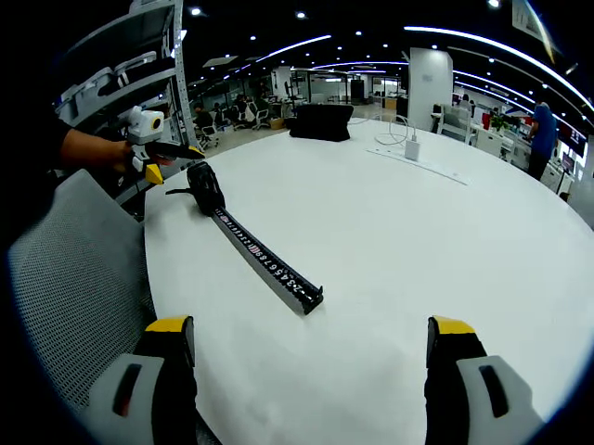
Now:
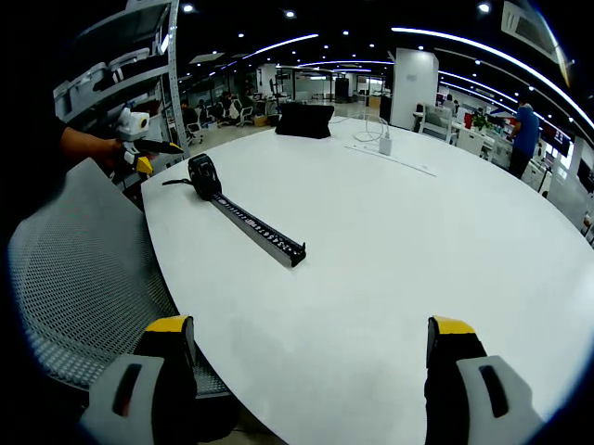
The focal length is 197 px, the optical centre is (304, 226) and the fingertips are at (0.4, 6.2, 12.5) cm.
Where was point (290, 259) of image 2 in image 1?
[299, 298]
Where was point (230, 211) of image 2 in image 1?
[232, 231]
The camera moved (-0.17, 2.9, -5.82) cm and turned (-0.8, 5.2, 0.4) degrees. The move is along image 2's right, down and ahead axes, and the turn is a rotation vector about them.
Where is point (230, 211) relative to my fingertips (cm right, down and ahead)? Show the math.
Match in image 1: (232, 231)
Lens distortion: small
Without the rotation = (232, 231) rotated by (0.8, -5.2, -0.4) degrees = (211, 229)
Shift in x = 211 - 230 = -19 px
Pixels from centre = 211 - 304 = -93 px
Depth = (focal length * move right - pixels from centre * move ahead) / shift = (197 * (-0.17) - (-93) * (-5.82)) / (-19) = (-33.49 - 541.26) / (-19) = -574.75 / (-19) = 30.2 cm
Right of the camera: about -11.8 cm
Down from the camera: about -2.4 cm
Offset = (right, down, depth) - fingertips = (-11.8, -2.4, 30.2) - (0.4, 6.2, 12.5) = (-12.2, -8.6, 17.7) cm
Would the fingertips close on that exact spot? no
